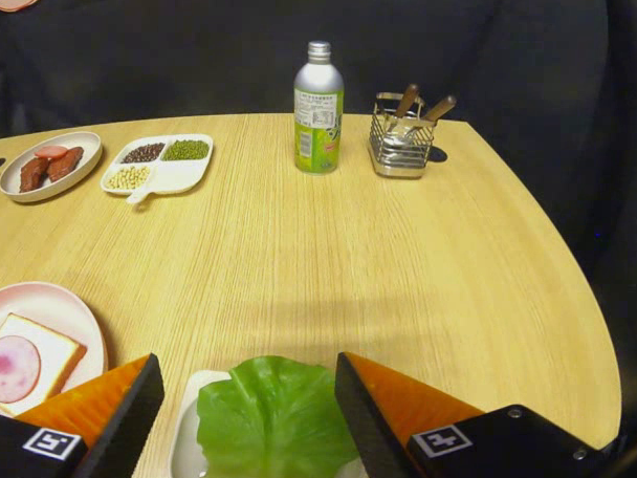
the white tray @ [190, 460] observed depth = 7.5 inches
est. distance the bottle @ [317, 108] to the white tray @ [190, 460] = 17.0 inches
depth of the bottle @ [317, 108] = 15.5 inches
camera-to-surface at [346, 103] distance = 26.4 inches
